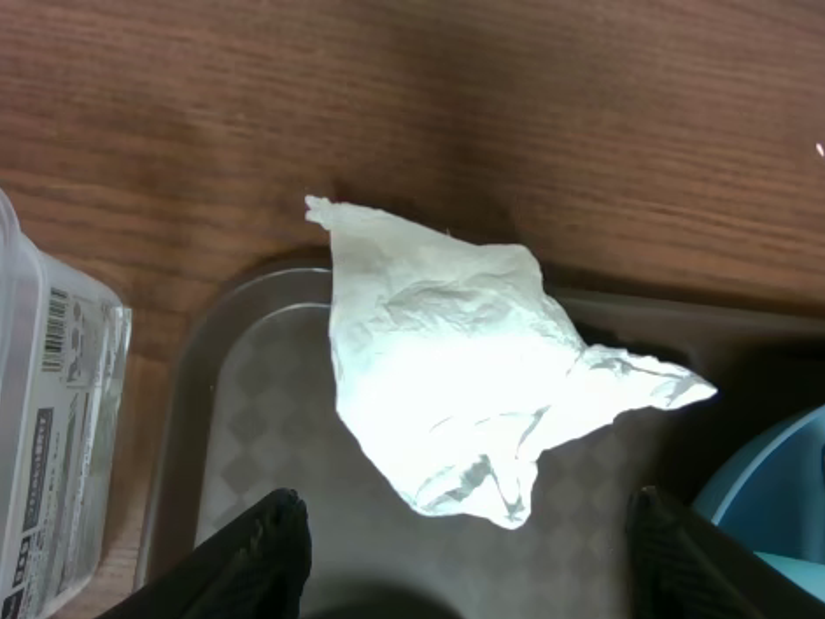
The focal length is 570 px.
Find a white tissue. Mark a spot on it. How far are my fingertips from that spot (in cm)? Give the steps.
Where the fingertips would meet: pixel (458, 518), depth: about 9.5 cm
White tissue: pixel (477, 384), depth: about 20.8 cm
Forward = object depth - fingertip depth = 20.8 - 9.5 = 11.3 cm
Right of the fingertips: about 0.6 cm
Down from the fingertips: about -0.9 cm
Straight-line distance = sqrt(forward^2 + right^2 + down^2) = sqrt(11.3^2 + 0.6^2 + (-0.9)^2) = 11.4 cm
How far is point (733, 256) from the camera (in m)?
0.254
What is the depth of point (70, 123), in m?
0.215
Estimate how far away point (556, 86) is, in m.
0.251
